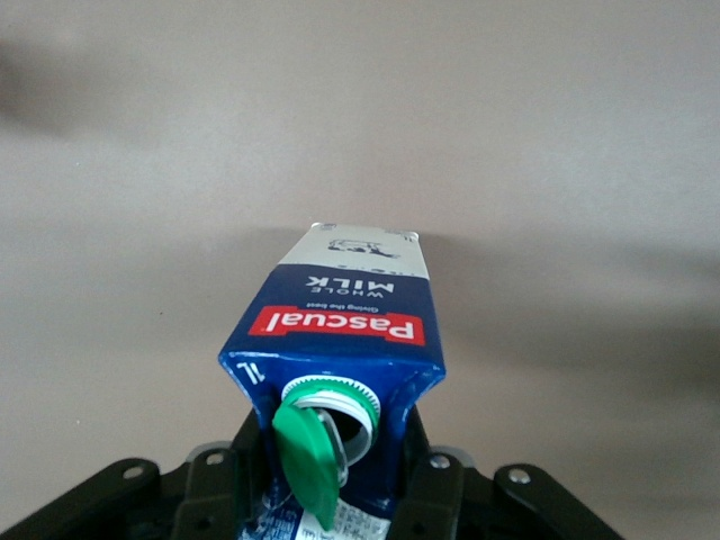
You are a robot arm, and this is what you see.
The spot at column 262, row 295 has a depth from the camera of 0.167 metres.
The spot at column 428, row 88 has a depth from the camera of 0.394 metres.
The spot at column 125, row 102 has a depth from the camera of 0.402 metres.
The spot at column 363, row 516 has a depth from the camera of 0.137 metres.
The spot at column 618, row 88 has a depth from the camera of 0.390 metres.
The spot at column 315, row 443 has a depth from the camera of 0.121 metres.
